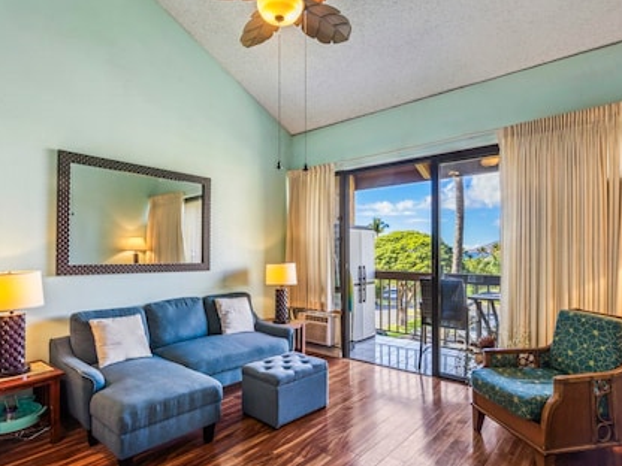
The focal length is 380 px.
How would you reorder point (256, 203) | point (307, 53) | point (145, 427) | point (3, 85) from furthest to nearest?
point (256, 203)
point (307, 53)
point (3, 85)
point (145, 427)

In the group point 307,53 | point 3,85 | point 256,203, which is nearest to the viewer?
point 3,85

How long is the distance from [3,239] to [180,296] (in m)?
1.58

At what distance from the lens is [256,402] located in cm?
282

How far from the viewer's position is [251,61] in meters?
4.14

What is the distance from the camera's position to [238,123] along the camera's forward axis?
453 cm

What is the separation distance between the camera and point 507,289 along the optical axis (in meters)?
3.28

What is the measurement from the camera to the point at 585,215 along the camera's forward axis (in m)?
2.93

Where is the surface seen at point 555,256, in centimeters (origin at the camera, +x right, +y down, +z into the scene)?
(197, 19, 307)

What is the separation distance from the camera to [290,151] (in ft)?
17.1

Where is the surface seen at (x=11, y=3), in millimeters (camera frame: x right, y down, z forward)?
(-2234, -1702, 2827)

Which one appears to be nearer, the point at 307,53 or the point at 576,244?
the point at 576,244

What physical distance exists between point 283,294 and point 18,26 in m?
3.26

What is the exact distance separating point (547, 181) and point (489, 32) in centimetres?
130

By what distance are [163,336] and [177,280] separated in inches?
26.2

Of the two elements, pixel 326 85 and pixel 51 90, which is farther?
pixel 326 85

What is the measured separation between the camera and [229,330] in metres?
3.80

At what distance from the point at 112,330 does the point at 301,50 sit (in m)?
3.10

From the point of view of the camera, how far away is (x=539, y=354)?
2798mm

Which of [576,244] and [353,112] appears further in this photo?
[353,112]

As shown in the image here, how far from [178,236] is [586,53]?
12.9 ft

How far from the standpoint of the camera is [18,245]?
2.84 meters

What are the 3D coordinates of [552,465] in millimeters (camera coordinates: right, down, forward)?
(1351, 1307, 2090)
